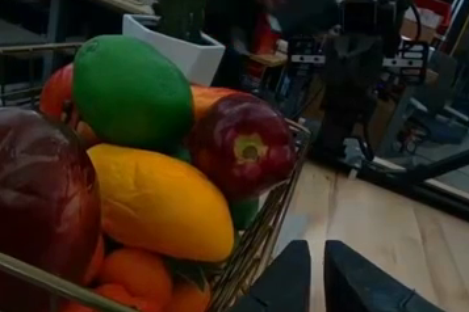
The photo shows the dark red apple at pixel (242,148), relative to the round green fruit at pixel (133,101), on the right.
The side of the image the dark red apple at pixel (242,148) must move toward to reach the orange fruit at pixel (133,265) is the left.
